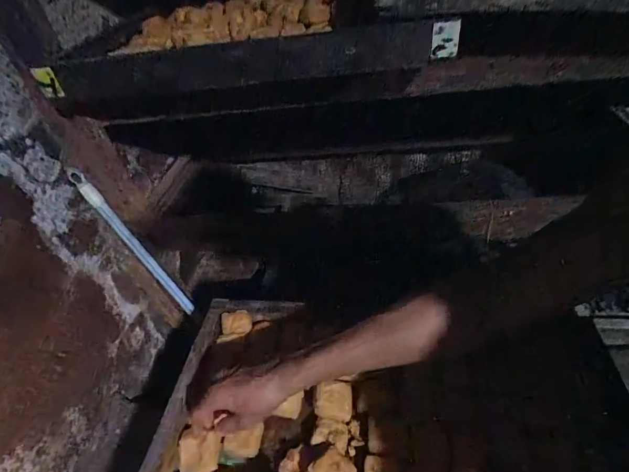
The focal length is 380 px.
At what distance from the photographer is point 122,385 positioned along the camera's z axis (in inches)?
33.76

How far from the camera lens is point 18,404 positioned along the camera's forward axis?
0.622 m

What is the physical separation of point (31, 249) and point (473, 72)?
798mm

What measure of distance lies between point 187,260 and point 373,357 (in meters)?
0.713

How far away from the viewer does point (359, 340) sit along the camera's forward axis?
0.428 meters

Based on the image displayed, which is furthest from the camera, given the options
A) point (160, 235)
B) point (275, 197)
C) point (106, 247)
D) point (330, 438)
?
point (275, 197)

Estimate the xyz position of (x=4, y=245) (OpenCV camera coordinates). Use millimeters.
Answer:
(-494, 16, 609)

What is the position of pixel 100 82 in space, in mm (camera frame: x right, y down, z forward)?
(-350, -252, 626)

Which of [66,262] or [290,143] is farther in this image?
[290,143]

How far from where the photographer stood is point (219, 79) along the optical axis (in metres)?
0.571

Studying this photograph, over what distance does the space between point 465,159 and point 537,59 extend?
2.244ft

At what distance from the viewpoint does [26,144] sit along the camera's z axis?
668 millimetres

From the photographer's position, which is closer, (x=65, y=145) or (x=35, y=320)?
(x=35, y=320)

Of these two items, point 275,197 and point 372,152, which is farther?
point 275,197

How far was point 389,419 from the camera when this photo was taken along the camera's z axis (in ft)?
1.686

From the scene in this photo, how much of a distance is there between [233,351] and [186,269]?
19.00 inches

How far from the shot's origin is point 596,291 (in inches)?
30.80

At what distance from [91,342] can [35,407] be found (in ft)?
0.503

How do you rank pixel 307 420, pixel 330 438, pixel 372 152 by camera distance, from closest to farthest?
pixel 330 438 < pixel 307 420 < pixel 372 152

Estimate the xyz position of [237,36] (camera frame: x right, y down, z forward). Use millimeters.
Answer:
(-133, -346, 661)

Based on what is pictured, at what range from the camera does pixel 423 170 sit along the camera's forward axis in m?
1.353

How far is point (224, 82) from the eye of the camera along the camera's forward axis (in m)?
0.579

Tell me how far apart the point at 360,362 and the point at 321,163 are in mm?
924
